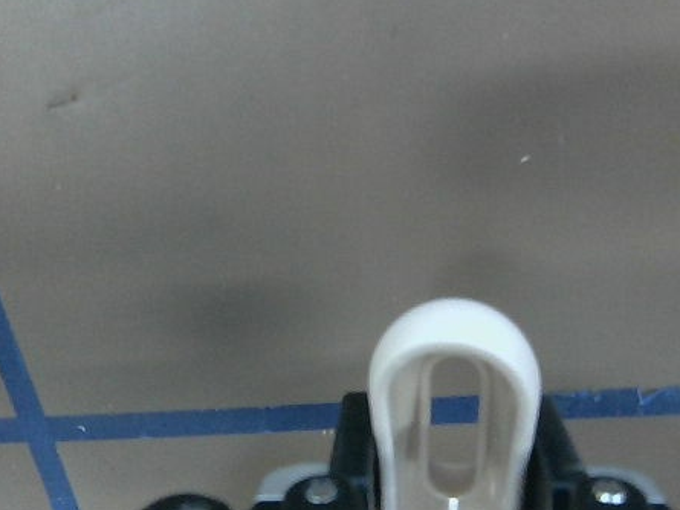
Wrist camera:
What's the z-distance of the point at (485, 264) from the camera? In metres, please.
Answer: That's 0.199m.
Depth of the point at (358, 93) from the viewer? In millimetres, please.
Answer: 190mm.
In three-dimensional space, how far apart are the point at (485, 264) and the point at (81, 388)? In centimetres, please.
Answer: Just about 14.2cm.
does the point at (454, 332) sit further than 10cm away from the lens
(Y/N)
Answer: Y
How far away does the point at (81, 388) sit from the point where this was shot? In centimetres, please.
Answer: 24.4cm from the camera.
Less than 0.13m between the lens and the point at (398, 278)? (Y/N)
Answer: N
